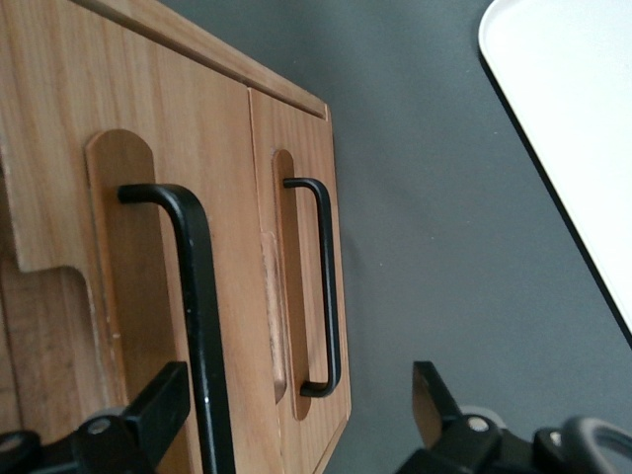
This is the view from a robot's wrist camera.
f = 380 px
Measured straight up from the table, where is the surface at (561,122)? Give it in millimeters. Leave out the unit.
0
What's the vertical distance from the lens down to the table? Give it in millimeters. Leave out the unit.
386
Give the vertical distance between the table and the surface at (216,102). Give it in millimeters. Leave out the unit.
201
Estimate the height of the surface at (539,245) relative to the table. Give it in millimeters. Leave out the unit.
0
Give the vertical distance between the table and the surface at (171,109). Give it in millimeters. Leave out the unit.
238
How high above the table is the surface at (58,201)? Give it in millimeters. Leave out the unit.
299
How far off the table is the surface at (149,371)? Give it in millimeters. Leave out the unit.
276
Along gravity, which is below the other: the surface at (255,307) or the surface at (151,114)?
surface at (255,307)
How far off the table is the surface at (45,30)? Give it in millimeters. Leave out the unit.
293
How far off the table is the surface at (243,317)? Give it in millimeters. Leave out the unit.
199
